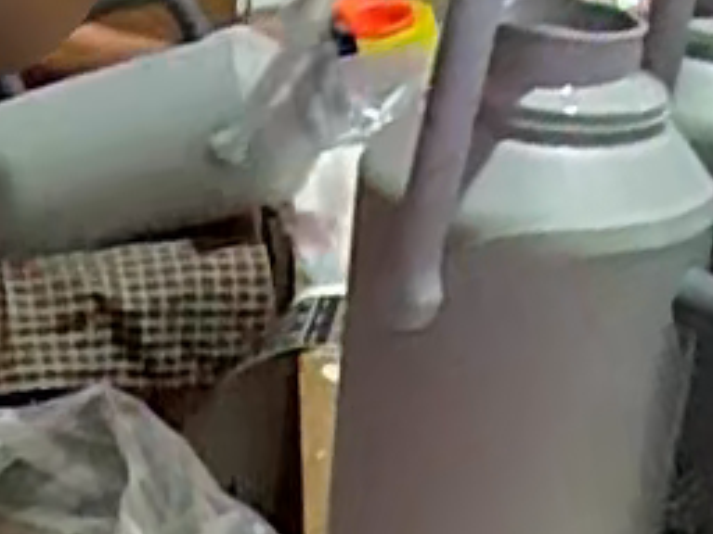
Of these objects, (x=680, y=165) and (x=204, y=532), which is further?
(x=204, y=532)

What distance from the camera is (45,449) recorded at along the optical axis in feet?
4.002

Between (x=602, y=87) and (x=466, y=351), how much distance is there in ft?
0.403

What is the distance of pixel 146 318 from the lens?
1.301 m

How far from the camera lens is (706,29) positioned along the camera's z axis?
0.729m

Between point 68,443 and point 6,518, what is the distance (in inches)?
2.81

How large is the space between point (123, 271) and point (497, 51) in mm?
760

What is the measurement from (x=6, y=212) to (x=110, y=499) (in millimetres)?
326

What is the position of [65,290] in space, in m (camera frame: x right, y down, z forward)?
(-0.233, 0.020, 1.299)

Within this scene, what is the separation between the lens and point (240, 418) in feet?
3.998

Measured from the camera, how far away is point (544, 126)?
61.2 cm

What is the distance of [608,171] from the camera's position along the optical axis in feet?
2.020

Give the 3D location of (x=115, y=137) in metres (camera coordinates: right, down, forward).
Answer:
(-0.194, -0.105, 1.312)

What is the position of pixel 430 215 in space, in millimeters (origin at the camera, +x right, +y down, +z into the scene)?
(29, -20, 616)

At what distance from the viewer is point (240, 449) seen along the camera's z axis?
1212 millimetres

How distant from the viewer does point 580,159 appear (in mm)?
614

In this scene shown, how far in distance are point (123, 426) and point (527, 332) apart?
25.19 inches

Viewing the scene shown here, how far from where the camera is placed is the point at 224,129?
1.288 metres

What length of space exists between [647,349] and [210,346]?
693mm
